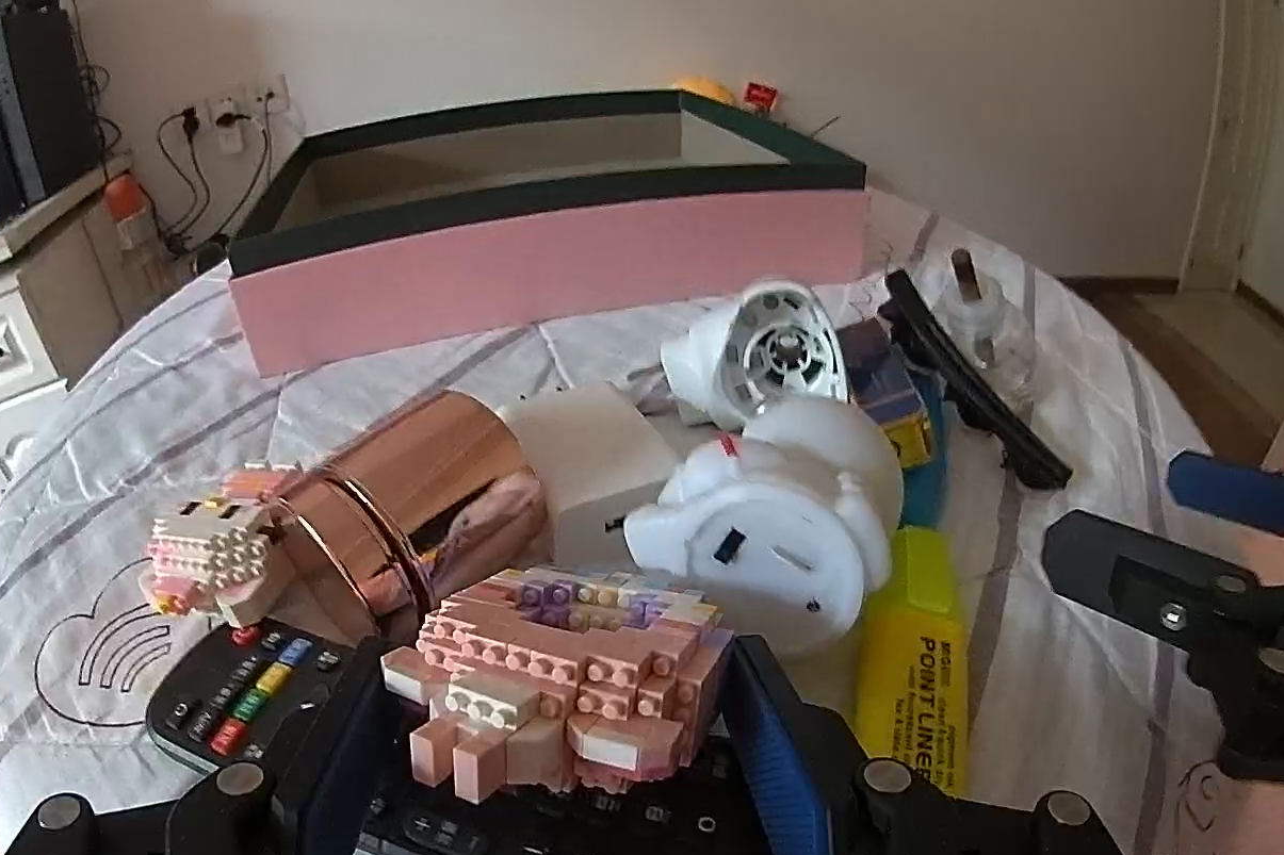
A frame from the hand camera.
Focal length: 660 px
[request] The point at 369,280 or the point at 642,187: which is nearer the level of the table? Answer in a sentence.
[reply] Of the point at 369,280 and the point at 642,187, the point at 369,280 is lower.
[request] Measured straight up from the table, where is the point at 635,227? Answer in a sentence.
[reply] The point at 635,227 is 3.3 cm above the table.
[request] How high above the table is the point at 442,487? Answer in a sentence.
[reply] The point at 442,487 is 3.1 cm above the table.
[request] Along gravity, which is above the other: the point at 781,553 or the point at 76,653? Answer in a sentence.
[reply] Of the point at 781,553 and the point at 76,653, the point at 781,553 is higher.
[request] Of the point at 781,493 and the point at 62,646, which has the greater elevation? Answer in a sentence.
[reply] Of the point at 781,493 and the point at 62,646, the point at 781,493 is higher.
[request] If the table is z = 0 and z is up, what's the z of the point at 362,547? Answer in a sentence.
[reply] Measured up from the table, the point at 362,547 is at 3.2 cm.
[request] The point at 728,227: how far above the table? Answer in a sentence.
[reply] The point at 728,227 is 2.9 cm above the table.
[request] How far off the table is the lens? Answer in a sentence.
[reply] The lens's height over the table is 12.2 cm.
